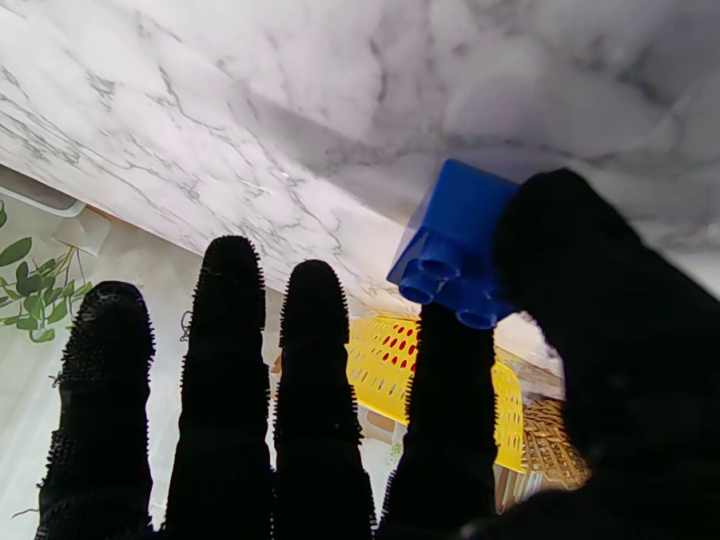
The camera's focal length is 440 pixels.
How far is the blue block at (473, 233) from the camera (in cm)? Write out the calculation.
Physical size ≈ 2.9 cm
Edges: (445, 305), (496, 175)
Size in the image = √((496 − 445)² + (305 − 175)²) = 140 px
Distance from the camera = focal length × physical size ÷ size in the image = 440 × 2.9 ÷ 140 = 9.1 cm
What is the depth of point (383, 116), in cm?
9.4
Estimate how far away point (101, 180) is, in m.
0.318
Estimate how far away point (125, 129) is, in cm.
18.0
